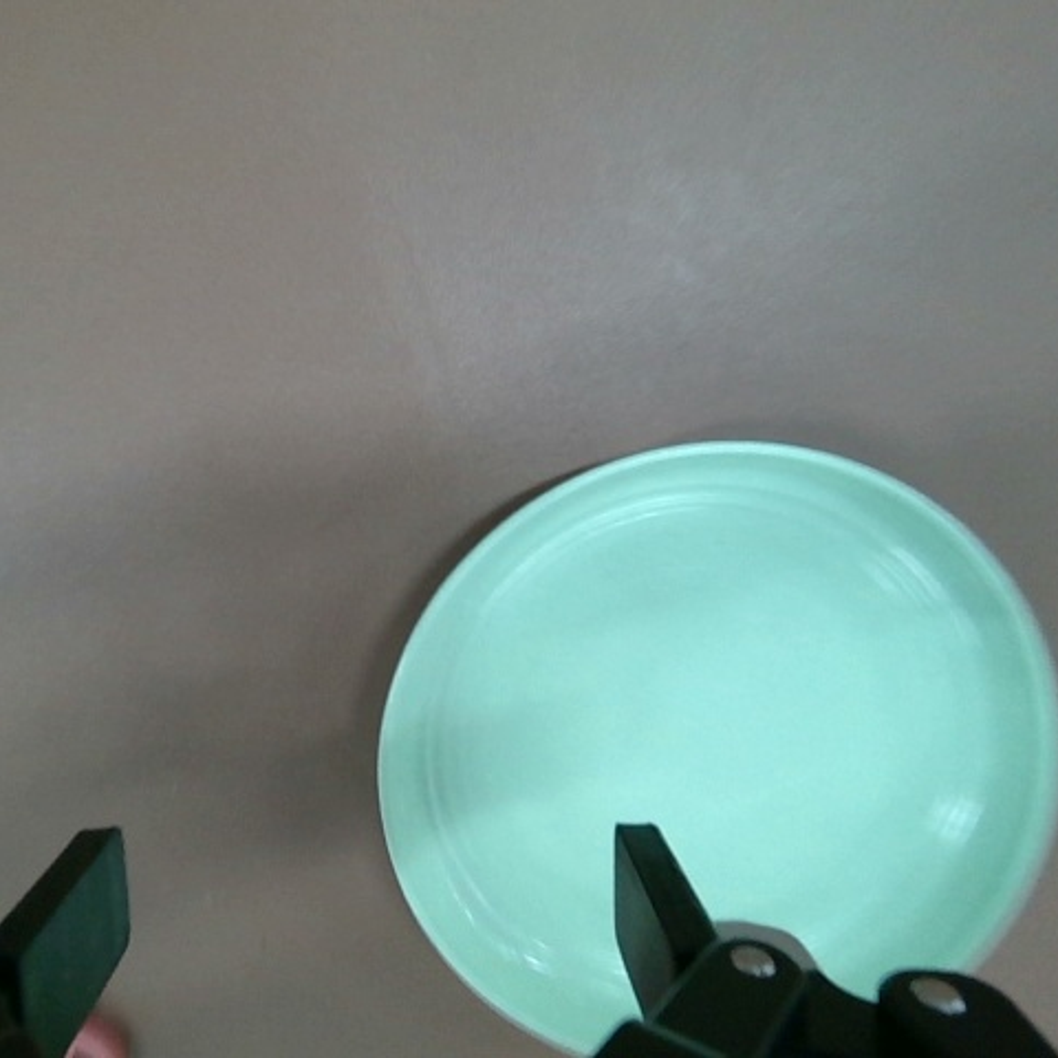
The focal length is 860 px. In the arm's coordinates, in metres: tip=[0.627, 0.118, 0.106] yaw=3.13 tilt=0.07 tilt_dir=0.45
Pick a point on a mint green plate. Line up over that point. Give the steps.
Mint green plate: pixel (746, 649)
Spot straight below the gripper: (405, 693)
Error right in the image ≈ 0.106 m
Error up in the image ≈ 0.006 m
Image right, in the arm's axes = (cos(yaw), sin(yaw)) = (cos(3.13), sin(3.13)) = (-1.000, 0.012)
Image up, in the arm's axes = (-sin(yaw), cos(yaw)) = (-0.012, -1.000)
Move = error right × image right + error up × image up = 0.106 × (-1.000, 0.012) + 0.006 × (-0.012, -1.000) = (-0.106, -0.005) m
New position = tip + move = (0.627, 0.118) + (-0.106, -0.005) = (0.521, 0.113) m
Distance to move = √((-0.106)² + (-0.005)²) = 0.106 m
Lined up before the move (within 0.02 m)? 0.106 ≥ 0.02, so no
